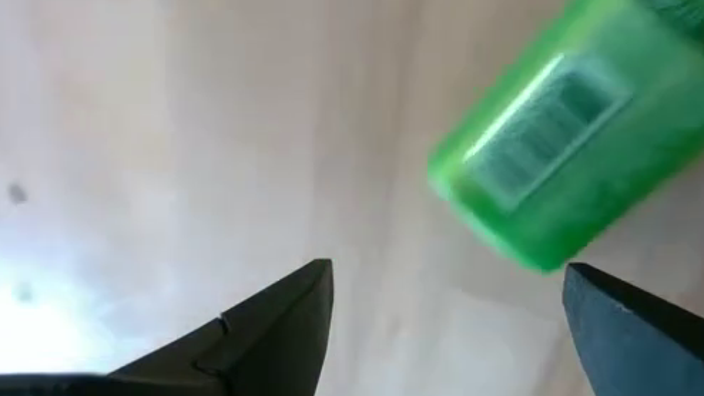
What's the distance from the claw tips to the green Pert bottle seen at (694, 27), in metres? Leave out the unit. 0.070
